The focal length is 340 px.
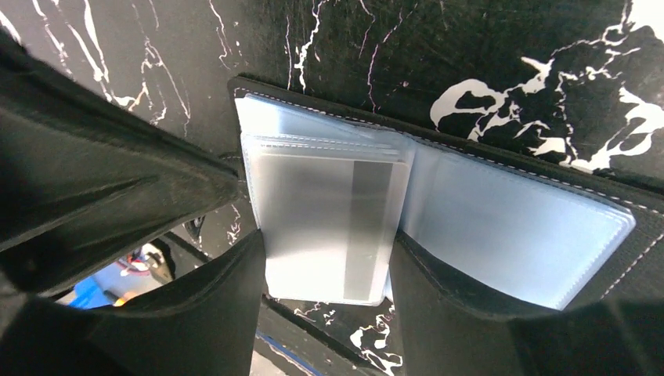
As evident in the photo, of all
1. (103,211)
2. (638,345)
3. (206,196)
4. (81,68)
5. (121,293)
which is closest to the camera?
(638,345)

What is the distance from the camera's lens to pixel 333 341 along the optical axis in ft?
0.878

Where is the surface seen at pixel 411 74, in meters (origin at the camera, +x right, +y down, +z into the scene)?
(0.025, -0.037, 0.106)

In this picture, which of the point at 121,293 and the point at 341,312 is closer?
the point at 341,312

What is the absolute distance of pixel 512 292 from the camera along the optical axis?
0.126m

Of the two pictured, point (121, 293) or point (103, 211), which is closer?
point (103, 211)

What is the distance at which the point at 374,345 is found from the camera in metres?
0.227

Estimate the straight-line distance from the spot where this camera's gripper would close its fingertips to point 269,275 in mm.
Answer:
34

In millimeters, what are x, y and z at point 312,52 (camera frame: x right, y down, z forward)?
(-7, -49, 119)

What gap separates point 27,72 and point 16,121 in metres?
0.018

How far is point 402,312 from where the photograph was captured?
0.389ft

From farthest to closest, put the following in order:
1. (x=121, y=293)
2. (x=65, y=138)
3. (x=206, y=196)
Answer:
(x=121, y=293) > (x=206, y=196) > (x=65, y=138)

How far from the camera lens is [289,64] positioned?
127 mm

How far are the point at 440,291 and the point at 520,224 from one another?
4.8 centimetres

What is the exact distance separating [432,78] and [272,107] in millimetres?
64

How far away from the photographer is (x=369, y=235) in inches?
5.31

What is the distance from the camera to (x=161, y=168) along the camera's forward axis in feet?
0.396

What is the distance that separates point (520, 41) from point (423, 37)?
2.5 cm

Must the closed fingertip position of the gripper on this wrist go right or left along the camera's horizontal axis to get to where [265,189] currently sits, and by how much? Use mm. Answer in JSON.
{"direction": "left", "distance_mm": 23}

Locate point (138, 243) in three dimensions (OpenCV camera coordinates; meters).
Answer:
(-0.074, 0.020, 0.128)

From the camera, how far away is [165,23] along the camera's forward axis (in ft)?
0.487

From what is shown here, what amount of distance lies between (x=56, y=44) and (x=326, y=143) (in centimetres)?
20.7

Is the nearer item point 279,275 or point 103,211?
point 103,211

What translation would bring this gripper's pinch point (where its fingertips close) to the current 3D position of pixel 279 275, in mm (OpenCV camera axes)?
(-23, 19, 6)

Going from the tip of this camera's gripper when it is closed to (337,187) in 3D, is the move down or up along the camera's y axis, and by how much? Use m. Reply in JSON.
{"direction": "up", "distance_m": 0.020}

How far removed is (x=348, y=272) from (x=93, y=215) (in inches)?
3.96

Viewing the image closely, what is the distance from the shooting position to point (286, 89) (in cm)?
13.5
